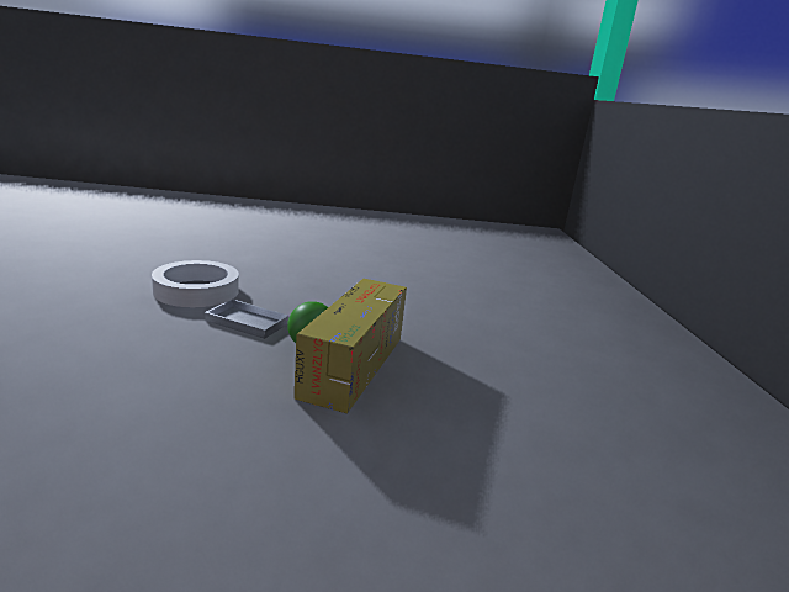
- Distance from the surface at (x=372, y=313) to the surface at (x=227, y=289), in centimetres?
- around 23.3 cm
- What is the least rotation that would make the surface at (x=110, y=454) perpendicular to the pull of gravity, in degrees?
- around 0 deg
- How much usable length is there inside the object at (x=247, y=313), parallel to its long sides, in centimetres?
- around 7.6 cm
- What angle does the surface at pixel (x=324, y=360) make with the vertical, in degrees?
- around 0 deg
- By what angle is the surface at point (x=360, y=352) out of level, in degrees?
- around 90 deg
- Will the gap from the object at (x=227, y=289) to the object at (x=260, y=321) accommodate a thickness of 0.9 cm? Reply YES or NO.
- YES
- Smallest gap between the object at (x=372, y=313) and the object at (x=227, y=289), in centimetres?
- around 16.9 cm
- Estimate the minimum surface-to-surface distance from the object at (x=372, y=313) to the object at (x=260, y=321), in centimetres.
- around 7.7 cm
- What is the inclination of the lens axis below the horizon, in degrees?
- around 21 deg
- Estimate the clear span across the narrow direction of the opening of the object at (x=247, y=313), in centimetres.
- around 4.4 cm
